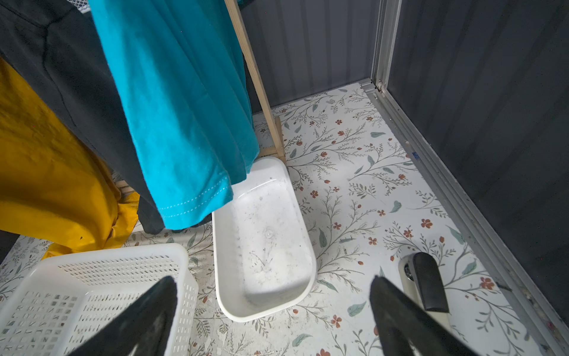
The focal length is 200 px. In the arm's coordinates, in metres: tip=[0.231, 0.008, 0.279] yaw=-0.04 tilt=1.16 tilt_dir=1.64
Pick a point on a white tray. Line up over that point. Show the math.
White tray: at (263, 252)
Where the gripper would land: (321, 330)
Gap right in the image: about -0.092 m
Gap up in the image: about 0.110 m
Image right, in the arm's axes = (cos(yaw), sin(yaw)) = (cos(-0.04), sin(-0.04)) = (0.999, -0.040)
Image up, in the arm's axes = (-sin(yaw), cos(yaw)) = (0.040, 0.999)
Move = gap right * image right + gap up * image up = -0.092 * (0.999, -0.040) + 0.110 * (0.040, 0.999) = (-0.088, 0.114) m
New position = tip + move = (0.231, 0.008) + (-0.088, 0.114) = (0.143, 0.122) m
Length of the move = sqrt((-0.088)^2 + 0.114^2) = 0.144 m
Lined up before the move (within 0.02 m)? 0.144 >= 0.02, so no
